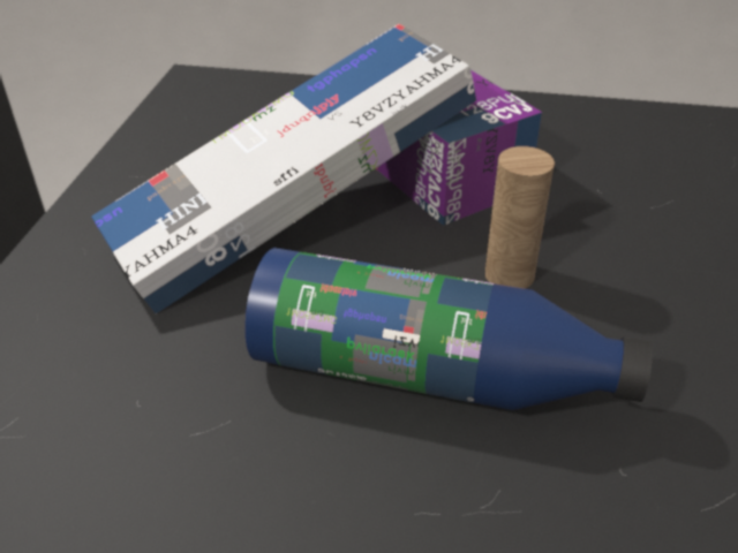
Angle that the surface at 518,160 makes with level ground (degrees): 0°
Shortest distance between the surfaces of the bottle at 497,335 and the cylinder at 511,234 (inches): 2.0 inches
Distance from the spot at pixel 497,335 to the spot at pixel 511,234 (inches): 3.9 inches
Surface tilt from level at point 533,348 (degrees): 48°
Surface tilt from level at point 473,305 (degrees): 13°
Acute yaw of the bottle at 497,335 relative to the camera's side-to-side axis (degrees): 15°
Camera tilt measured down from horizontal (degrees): 40°
